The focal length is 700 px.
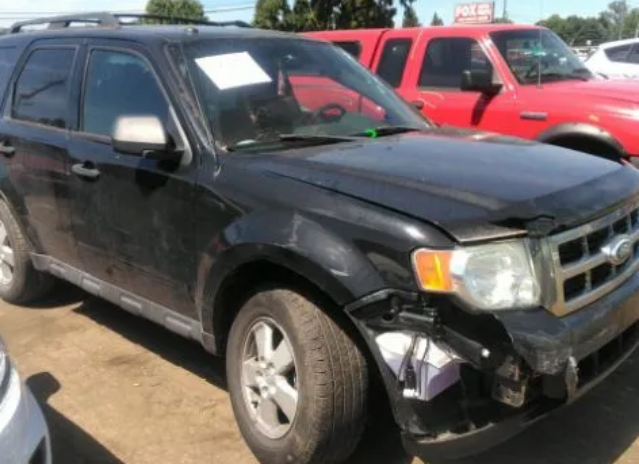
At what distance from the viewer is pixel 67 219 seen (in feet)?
13.2

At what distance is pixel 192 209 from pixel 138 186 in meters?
0.44

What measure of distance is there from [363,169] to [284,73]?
43.1 inches

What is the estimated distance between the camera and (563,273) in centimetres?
248

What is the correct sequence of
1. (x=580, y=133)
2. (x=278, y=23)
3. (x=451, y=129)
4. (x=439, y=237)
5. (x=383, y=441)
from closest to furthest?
1. (x=439, y=237)
2. (x=383, y=441)
3. (x=451, y=129)
4. (x=580, y=133)
5. (x=278, y=23)

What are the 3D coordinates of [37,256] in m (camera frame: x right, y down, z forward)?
(-1.81, 0.16, 4.48)

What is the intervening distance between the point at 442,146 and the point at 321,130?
1.94 feet

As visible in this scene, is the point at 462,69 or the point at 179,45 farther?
the point at 462,69

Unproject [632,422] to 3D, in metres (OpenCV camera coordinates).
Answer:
(1.46, 0.89, 3.27)

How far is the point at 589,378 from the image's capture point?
8.54 ft

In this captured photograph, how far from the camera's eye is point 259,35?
386cm

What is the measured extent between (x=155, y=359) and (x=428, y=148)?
6.68ft

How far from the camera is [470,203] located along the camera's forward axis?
8.13 ft

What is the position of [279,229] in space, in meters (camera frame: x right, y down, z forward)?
(-0.15, -0.01, 2.71)

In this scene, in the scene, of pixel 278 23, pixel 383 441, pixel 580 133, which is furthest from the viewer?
pixel 278 23

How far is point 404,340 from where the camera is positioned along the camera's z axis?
2370 millimetres

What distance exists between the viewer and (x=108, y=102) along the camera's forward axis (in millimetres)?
3728

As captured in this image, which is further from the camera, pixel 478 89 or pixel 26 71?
pixel 478 89

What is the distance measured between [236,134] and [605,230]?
1.64 meters

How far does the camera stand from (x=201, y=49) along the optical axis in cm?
347

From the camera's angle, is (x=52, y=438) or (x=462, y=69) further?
(x=462, y=69)

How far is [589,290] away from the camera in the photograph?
2619 millimetres

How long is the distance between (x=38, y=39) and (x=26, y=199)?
3.28 ft
